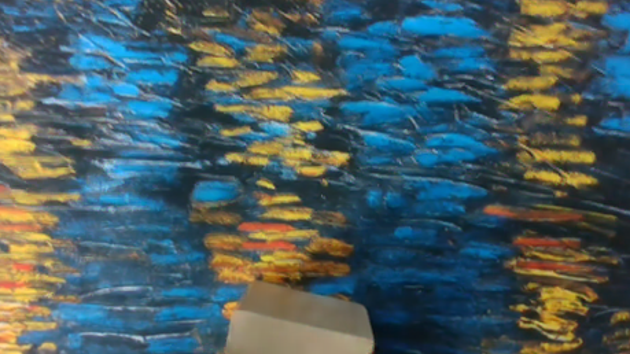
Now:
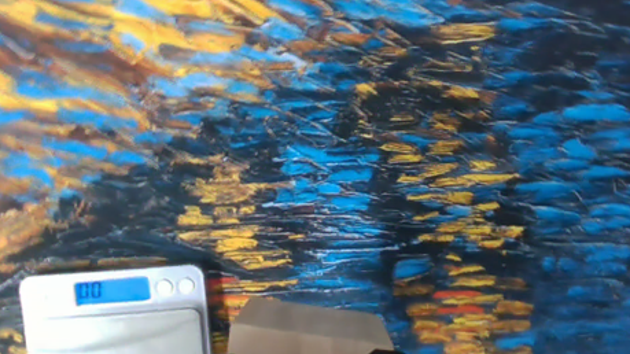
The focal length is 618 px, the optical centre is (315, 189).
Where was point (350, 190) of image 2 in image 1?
[150, 93]
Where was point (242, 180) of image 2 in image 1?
[21, 69]
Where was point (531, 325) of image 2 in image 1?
[351, 270]
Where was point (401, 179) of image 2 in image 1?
[211, 85]
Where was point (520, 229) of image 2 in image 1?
[345, 157]
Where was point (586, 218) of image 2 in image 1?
[421, 149]
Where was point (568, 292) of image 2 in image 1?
[395, 234]
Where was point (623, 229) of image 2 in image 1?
[463, 164]
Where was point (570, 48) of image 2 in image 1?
out of view
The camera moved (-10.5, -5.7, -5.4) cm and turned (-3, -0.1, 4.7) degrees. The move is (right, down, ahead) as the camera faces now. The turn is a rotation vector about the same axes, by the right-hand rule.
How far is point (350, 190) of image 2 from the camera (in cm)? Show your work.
Same point in image 1: (150, 93)
Lens distortion: small
Without the rotation = (150, 93) rotated by (3, 0.1, -4.7) degrees = (141, 74)
Disparity in x = 141 - 350 = -209 px
Pixels from centre = 141 - 315 = -174 px
Depth = (focal length · move right - pixels from centre · move ahead) / disparity = (618 · (-10.5) - (-174) · (-5.4)) / (-209) = (-6489 - 939.6) / (-209) = -7428.6 / (-209) = 35.5 cm
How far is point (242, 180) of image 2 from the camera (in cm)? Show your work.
Same point in image 1: (21, 69)
Lens distortion: small
Without the rotation = (21, 69) rotated by (3, 0.1, -4.7) degrees = (9, 60)
Disparity in x = 9 - 242 = -233 px
Pixels from centre = 9 - 315 = -306 px
Depth = (focal length · move right - pixels from centre · move ahead) / disparity = (618 · (-10.5) - (-306) · (-5.4)) / (-233) = (-6489 - 1652.4) / (-233) = -8141.4 / (-233) = 34.9 cm
